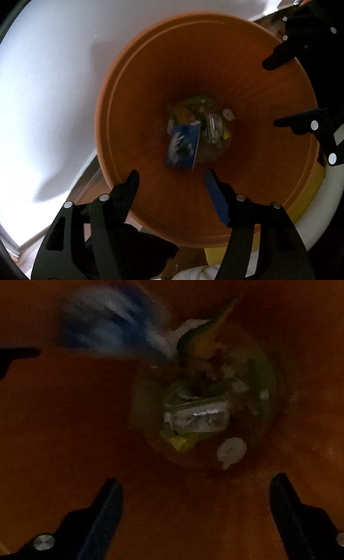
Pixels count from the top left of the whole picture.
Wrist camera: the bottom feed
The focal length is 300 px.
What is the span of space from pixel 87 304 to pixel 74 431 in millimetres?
98

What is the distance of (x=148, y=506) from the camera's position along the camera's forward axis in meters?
0.207

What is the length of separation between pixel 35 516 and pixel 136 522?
6.8 cm

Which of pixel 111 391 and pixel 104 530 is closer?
pixel 104 530

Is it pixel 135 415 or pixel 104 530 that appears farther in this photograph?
pixel 135 415

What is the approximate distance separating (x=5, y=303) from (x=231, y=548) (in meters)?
0.208

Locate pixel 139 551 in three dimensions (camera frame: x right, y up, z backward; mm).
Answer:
(-21, -79, -168)

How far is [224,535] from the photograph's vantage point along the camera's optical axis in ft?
0.554

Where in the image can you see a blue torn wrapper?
(111, 324)

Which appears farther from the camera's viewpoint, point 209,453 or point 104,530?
point 209,453

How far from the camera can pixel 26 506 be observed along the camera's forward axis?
17.5cm

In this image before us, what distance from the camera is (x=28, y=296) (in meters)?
0.177

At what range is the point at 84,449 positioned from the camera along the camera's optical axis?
0.753 feet

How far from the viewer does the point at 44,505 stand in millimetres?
183

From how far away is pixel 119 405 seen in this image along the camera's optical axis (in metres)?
0.261

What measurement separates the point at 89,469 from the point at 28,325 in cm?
11.5

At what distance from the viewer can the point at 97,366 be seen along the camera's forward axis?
246 millimetres

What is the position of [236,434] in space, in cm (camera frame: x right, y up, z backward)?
(5.2, -1.2, -23.9)
